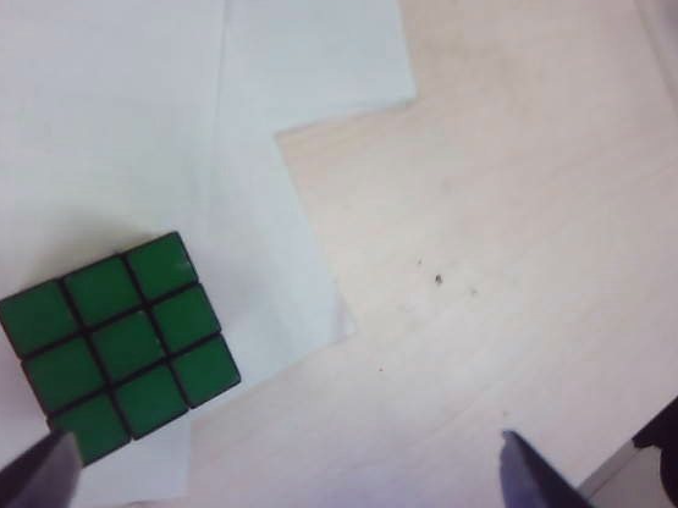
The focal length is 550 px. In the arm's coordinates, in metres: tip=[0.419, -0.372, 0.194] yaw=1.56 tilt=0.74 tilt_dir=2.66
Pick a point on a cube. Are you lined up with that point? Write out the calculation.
Cube: at (116, 340)
Going straight down, the gripper lands at: (195, 367)
Error right in the image ~ -0.025 m
Error up in the image ~ 0.009 m
Image right, in the arm's axes = (cos(yaw), sin(yaw)) = (cos(1.56), sin(1.56)) = (0.011, 1.000)
Image up, in the arm's axes = (-sin(yaw), cos(yaw)) = (-1.000, 0.011)
Move = error right * image right + error up * image up = -0.025 * (0.011, 1.000) + 0.009 * (-1.000, 0.011) = (-0.009, -0.025) m
Goal = tip + move = (0.419, -0.372) + (-0.009, -0.025) = (0.410, -0.397) m
Distance to move = sqrt((-0.009)**2 + (-0.025)**2) = 0.027 m
Lined up (within 0.02 m)? 0.027 >= 0.02, so no
